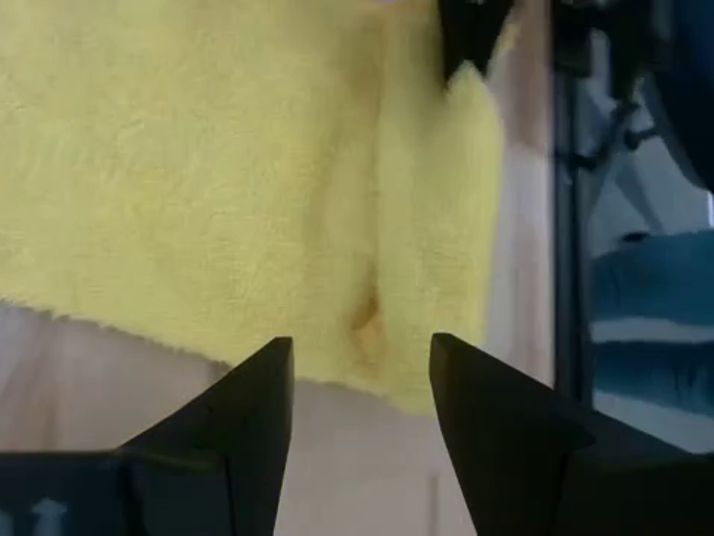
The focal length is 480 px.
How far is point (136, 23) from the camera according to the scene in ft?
0.509

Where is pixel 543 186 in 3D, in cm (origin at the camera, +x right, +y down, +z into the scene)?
(8.2, -3.6, 22.0)

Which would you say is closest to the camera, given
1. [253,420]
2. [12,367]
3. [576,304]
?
[253,420]

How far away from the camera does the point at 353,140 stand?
18.0 centimetres

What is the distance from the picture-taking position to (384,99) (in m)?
0.184

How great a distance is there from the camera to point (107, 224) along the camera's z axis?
13.8cm

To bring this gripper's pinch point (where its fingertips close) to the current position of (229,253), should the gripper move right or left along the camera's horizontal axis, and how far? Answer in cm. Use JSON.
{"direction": "left", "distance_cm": 4.2}

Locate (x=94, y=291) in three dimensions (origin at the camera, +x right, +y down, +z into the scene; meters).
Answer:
(-0.077, 0.007, 0.135)

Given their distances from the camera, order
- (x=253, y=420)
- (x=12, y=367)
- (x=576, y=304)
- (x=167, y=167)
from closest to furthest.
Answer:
(x=253, y=420)
(x=12, y=367)
(x=167, y=167)
(x=576, y=304)

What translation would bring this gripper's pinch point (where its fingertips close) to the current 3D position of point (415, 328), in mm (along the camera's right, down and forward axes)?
(19, 0, 56)

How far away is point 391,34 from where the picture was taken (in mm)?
186

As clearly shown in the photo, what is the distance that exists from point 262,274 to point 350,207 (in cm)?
4.1

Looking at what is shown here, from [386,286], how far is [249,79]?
3.46 inches

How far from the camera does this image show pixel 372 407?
172 mm

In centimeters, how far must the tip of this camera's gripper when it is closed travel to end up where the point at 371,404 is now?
6.8

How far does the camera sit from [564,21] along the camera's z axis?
0.233 metres

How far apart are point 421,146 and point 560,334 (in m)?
0.102

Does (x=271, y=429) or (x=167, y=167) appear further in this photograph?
(x=167, y=167)

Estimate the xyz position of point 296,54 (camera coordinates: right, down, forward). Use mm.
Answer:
(-23, -79, 178)

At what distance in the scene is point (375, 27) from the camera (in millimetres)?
190

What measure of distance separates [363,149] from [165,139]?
0.071m

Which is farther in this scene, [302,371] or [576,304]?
[576,304]

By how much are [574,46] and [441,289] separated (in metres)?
0.148

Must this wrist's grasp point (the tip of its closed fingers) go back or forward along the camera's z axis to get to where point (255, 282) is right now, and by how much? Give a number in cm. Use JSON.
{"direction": "forward", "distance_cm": 4.8}

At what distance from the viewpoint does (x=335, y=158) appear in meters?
0.177

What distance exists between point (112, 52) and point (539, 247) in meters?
0.181

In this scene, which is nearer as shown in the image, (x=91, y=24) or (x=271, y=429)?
(x=271, y=429)
